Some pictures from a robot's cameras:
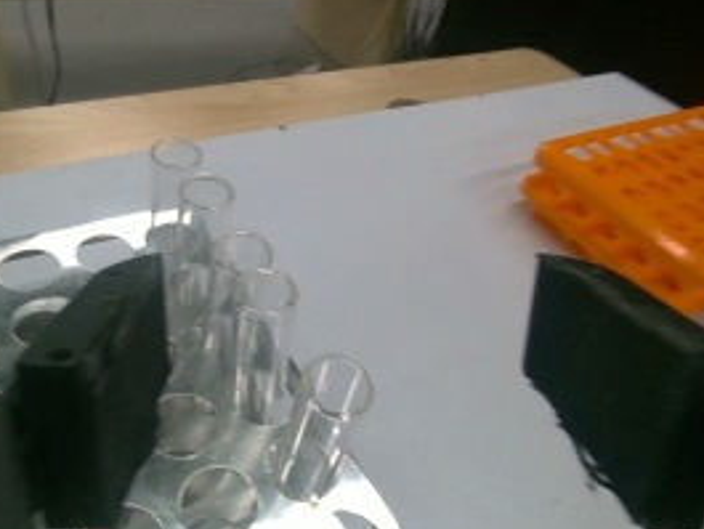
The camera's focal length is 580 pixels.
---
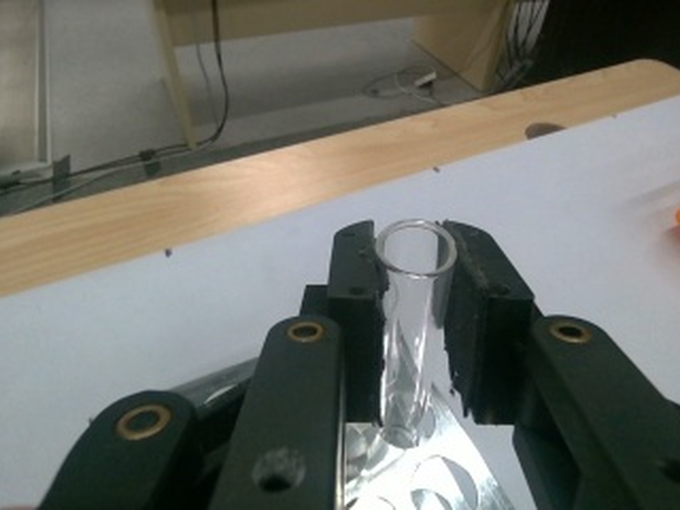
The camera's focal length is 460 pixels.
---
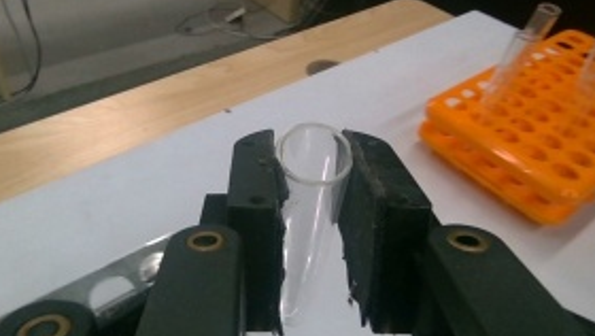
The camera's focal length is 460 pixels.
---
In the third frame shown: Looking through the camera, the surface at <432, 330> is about eight centimetres away.
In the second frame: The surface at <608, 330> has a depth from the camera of twenty-five centimetres.
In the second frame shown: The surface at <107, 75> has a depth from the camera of one hundred ninety-one centimetres.
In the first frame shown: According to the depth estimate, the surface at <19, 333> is fifteen centimetres from the camera.
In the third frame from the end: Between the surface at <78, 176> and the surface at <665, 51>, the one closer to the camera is the surface at <78, 176>.
